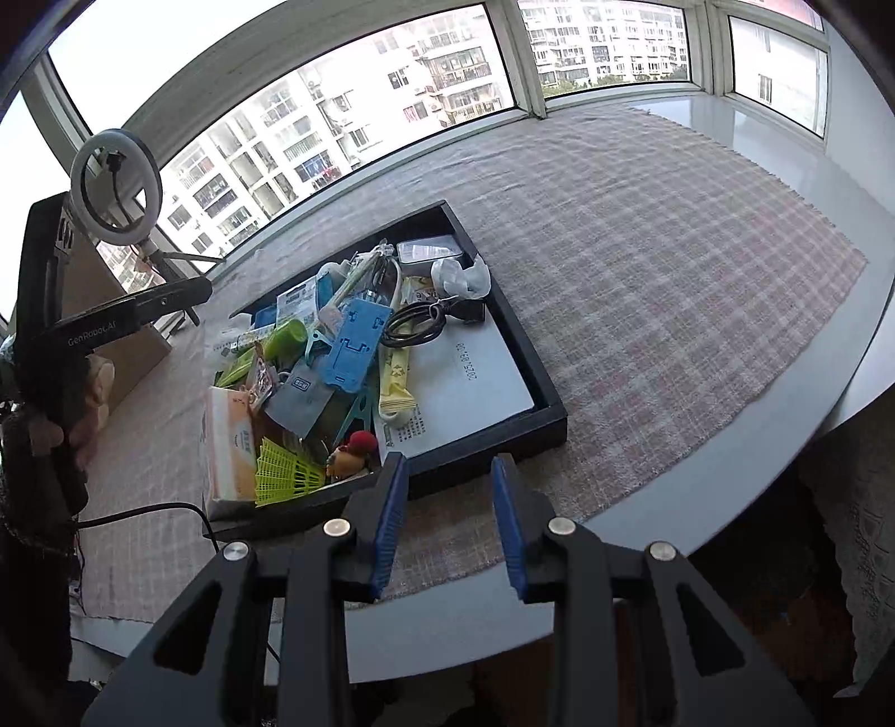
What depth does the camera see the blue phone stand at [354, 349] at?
Approx. 0.258m.

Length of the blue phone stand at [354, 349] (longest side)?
Approx. 0.074m.

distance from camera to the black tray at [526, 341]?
Approx. 0.250m.

